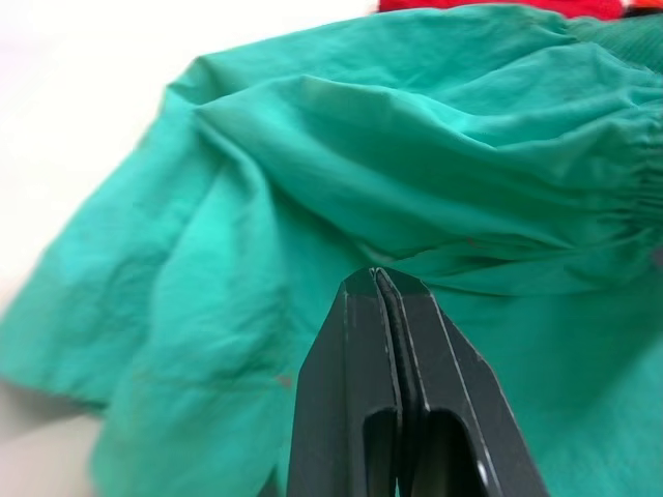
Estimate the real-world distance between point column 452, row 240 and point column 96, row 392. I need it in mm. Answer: 111 mm
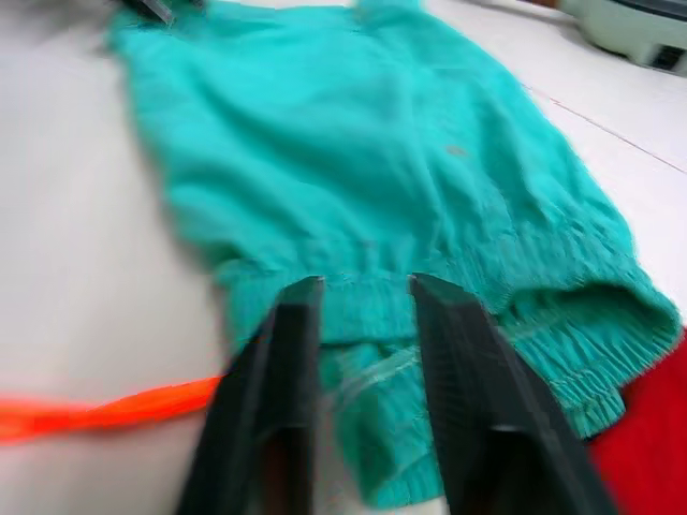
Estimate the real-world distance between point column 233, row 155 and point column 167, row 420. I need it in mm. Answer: 116 mm
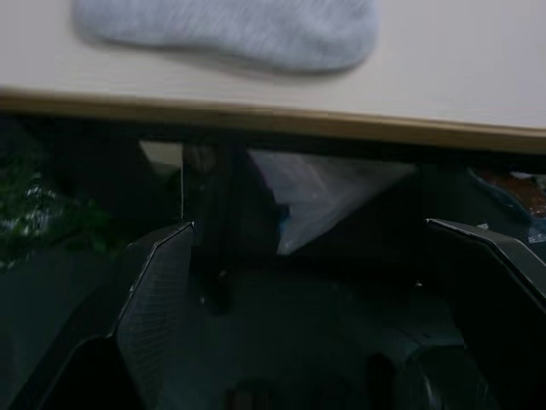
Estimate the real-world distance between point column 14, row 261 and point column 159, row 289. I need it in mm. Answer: 964 mm
